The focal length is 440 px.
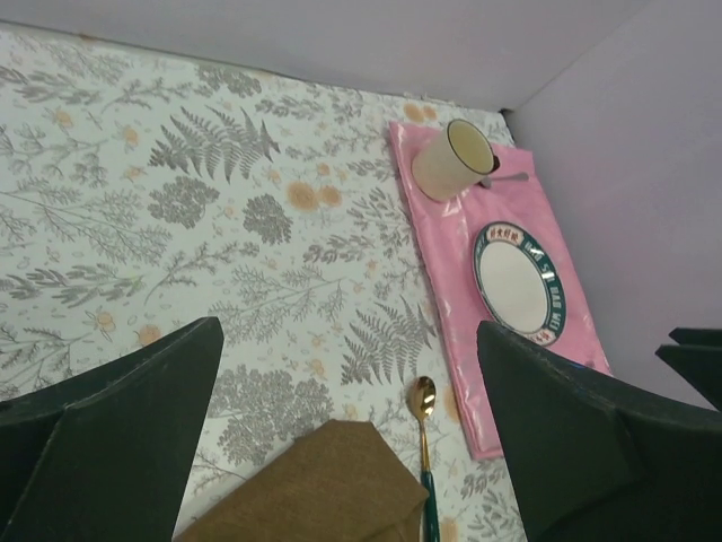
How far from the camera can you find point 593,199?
0.784 meters

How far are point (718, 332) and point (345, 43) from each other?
0.550 metres

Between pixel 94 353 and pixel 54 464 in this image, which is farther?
pixel 94 353

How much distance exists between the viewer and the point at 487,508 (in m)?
0.509

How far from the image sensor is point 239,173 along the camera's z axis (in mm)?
496

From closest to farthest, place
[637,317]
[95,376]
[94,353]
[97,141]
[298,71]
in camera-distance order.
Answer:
1. [95,376]
2. [94,353]
3. [97,141]
4. [298,71]
5. [637,317]

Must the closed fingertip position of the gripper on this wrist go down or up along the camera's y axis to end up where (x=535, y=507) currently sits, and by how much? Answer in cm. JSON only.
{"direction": "down", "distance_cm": 3.6}

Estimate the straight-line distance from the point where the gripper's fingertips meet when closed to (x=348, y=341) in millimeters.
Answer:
346

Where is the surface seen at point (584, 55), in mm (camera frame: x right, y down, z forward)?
(414, -389, 777)

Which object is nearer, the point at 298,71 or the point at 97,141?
the point at 97,141

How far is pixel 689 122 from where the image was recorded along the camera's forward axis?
66.3 centimetres

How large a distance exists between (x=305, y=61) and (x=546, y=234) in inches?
19.20

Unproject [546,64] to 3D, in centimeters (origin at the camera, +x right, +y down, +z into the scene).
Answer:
(34.6, -37.4, 78.0)

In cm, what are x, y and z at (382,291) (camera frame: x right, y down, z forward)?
(3.8, 2.0, 54.4)

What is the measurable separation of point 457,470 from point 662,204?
53.9cm

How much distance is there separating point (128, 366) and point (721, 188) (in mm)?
814

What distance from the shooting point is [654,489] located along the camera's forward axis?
0.063 meters

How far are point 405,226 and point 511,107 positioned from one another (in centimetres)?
46.2

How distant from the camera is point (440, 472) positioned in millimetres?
493

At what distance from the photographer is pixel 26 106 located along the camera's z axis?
40.2 centimetres

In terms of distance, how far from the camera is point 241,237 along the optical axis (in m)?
0.468

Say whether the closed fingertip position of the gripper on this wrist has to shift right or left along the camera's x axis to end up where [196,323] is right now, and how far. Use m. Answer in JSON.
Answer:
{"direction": "left", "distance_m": 0.046}

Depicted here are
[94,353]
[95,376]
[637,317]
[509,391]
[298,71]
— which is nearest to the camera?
[95,376]

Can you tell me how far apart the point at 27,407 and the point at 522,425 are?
0.105 meters

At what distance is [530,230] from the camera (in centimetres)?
74.8

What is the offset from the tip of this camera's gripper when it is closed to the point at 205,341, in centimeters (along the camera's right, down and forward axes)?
(-4.3, 0.2, -1.5)

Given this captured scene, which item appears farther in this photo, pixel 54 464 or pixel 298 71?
pixel 298 71
